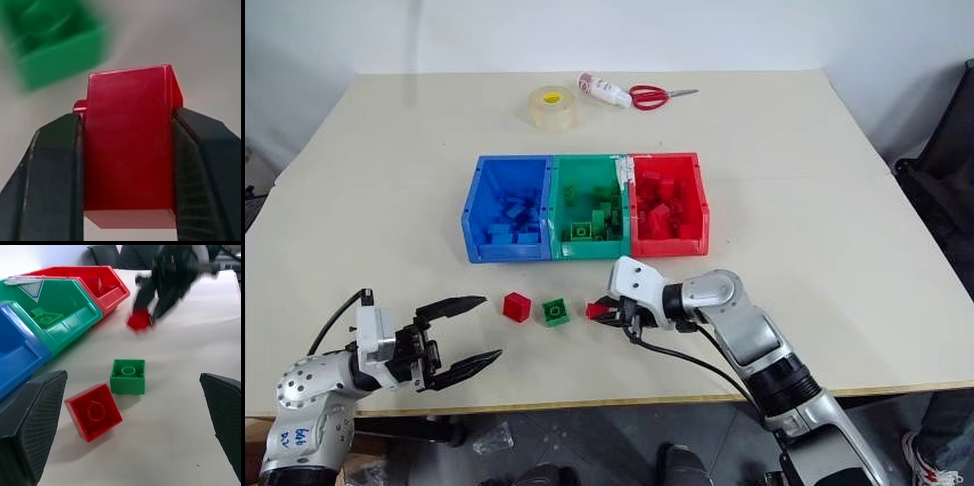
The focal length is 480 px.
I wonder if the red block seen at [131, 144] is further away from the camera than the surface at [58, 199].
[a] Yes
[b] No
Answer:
a
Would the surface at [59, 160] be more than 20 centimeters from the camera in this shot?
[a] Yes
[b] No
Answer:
b
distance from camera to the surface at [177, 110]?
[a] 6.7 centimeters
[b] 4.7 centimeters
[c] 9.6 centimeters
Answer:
c
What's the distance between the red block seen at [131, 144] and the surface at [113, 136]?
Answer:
0.4 centimeters.
